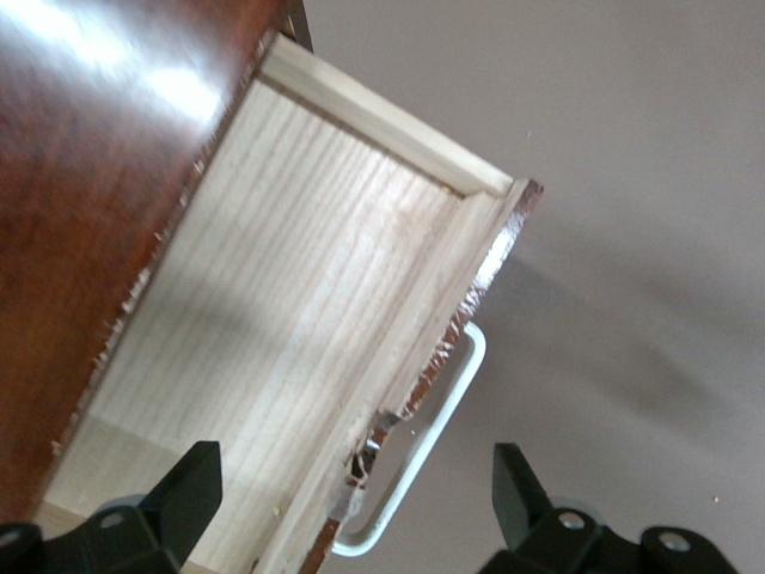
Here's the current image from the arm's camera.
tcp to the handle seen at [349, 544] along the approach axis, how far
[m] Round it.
About 0.11 metres, forward only.
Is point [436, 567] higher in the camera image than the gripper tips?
No.
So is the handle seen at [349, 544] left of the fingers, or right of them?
For the handle seen at [349, 544], it's left.
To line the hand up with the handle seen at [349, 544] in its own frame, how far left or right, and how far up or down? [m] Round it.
The gripper should go 0.01 metres to the left and 0.11 metres down.
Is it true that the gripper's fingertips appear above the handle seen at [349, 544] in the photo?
Yes.
